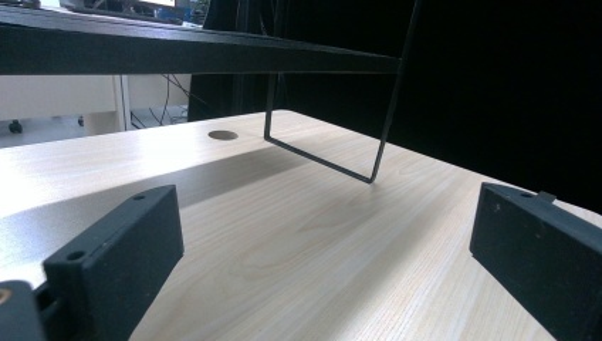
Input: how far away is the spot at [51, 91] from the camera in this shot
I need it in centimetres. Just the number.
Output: 133.3
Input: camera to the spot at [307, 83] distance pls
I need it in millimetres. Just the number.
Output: 1322
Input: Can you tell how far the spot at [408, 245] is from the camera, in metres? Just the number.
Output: 0.312
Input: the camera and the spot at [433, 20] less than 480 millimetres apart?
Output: No.
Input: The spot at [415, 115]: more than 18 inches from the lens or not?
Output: Yes.
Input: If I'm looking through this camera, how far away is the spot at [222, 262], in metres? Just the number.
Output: 0.251
